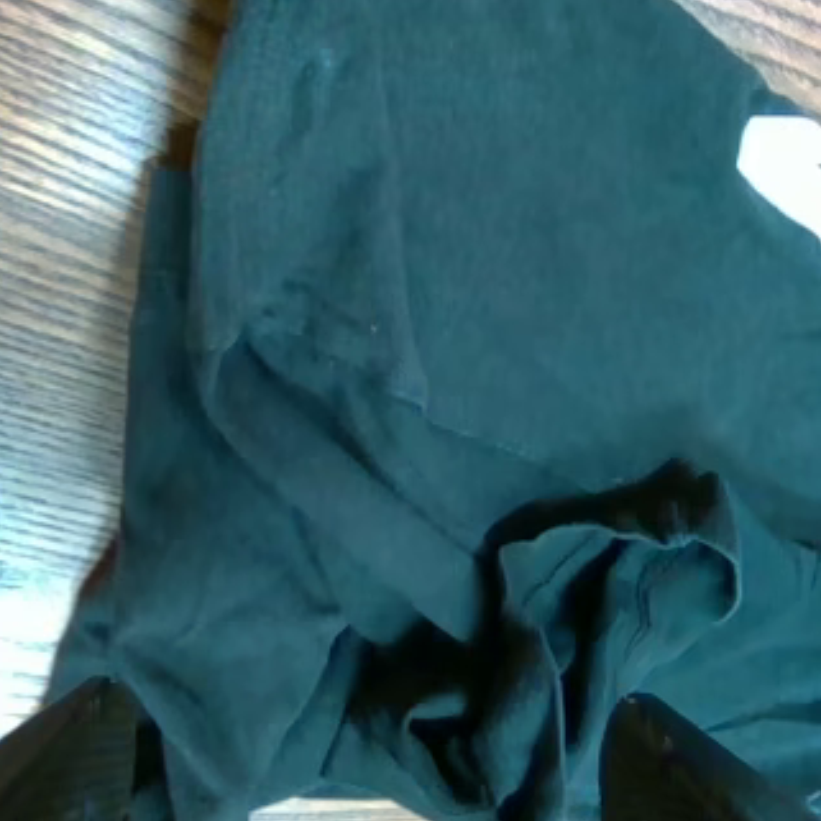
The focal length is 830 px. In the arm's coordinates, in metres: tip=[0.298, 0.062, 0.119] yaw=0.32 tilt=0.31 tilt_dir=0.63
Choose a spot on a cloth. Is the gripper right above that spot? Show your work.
Cloth: pixel (584, 448)
Spot straight below the gripper: (223, 388)
Offset right in the image ≈ 0.108 m
Offset up in the image ≈ -0.030 m
Image right, in the arm's axes = (cos(yaw), sin(yaw)) = (cos(0.32), sin(0.32)) = (0.949, 0.315)
Image up, in the arm's axes = (-sin(yaw), cos(yaw)) = (-0.315, 0.949)
Move = offset right × image right + offset up × image up = 0.108 × (0.949, 0.315) + (-0.030) × (-0.315, 0.949) = (0.112, 0.006) m
Target = tip + move = (0.298, 0.062) + (0.112, 0.006) = (0.410, 0.068) m
Length of the move = √(0.112² + 0.006²) = 0.112 m
Lined up (within 0.02 m)? 0.112 ≥ 0.02, so no
